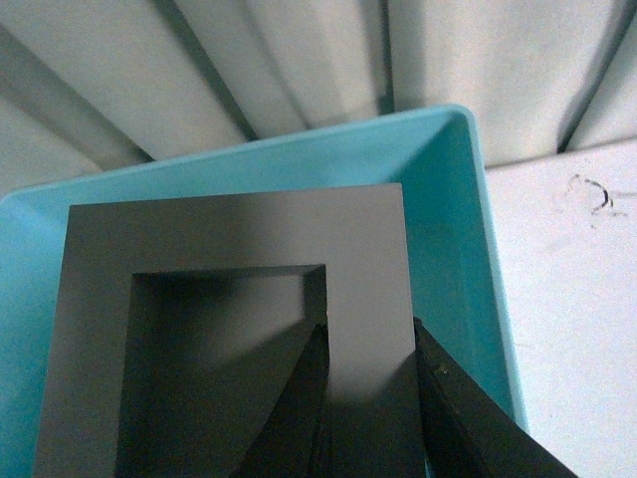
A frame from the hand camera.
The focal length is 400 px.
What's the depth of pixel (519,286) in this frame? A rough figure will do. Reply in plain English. 10 in or so.
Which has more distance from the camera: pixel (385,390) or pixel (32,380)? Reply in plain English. Pixel (32,380).
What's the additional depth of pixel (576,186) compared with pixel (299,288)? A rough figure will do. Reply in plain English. About 6 in further away.
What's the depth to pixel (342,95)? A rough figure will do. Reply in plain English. The depth is 8 in.
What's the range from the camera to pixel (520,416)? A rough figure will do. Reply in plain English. Estimated at 5 in.
